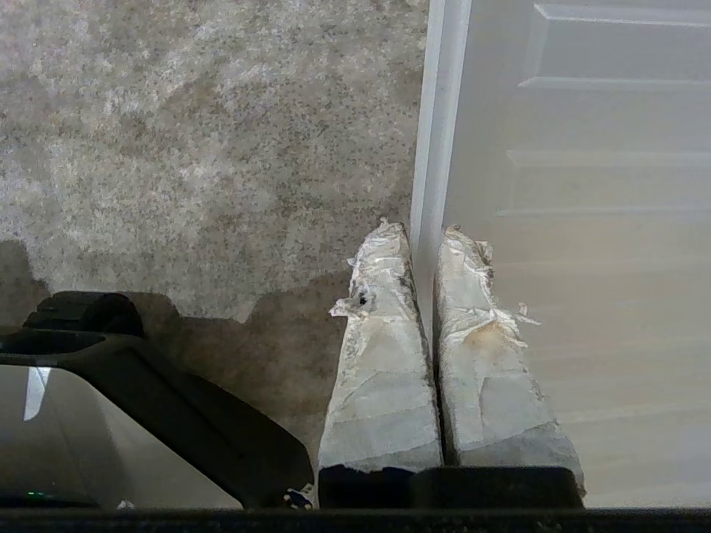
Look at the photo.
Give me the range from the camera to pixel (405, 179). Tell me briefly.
It's about 53.2 cm away.
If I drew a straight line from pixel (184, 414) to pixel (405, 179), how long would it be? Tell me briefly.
Somewhere around 32.6 cm.
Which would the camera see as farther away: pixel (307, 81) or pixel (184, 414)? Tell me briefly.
Probably pixel (307, 81).
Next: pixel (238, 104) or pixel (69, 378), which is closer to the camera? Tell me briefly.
Going with pixel (69, 378).
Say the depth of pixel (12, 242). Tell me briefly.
Its depth is about 57.9 cm.
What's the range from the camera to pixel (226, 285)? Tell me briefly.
Close to 56.2 cm.
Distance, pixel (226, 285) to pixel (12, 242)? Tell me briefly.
Roughly 26.0 cm.
